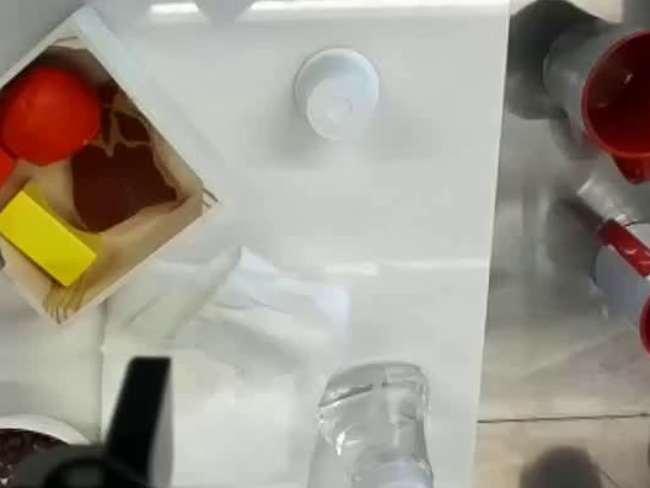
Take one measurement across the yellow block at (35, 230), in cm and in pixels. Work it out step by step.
Real size: about 6.1 cm
Edge pixels: (7, 205), (81, 273)
Size in pixels = sqrt((81 - 7)^2 + (273 - 205)^2) = 100 px
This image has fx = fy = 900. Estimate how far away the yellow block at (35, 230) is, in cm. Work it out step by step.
Depth = focal length * real size / size in pixels = 900 * 6.1 / 100 = 54.9 cm
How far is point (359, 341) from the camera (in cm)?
62.1
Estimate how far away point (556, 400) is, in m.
0.836
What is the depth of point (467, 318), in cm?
61.3
